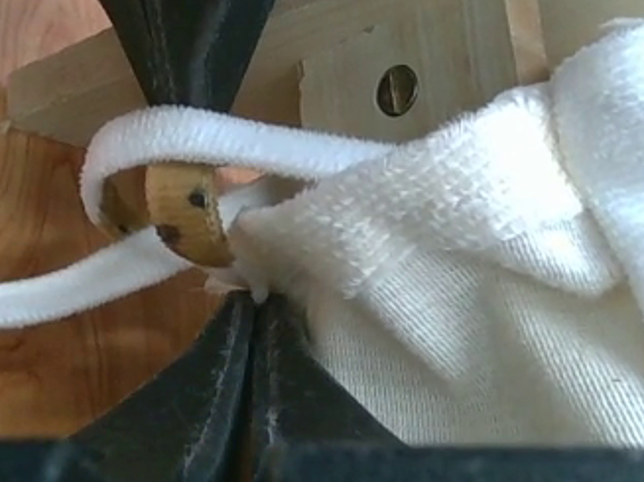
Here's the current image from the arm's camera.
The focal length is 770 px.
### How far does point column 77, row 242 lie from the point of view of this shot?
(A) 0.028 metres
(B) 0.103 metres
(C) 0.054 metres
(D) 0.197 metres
(D) 0.197 metres

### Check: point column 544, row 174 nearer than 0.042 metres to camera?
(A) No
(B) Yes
(A) No

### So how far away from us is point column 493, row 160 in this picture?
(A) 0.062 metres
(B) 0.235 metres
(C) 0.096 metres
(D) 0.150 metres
(C) 0.096 metres

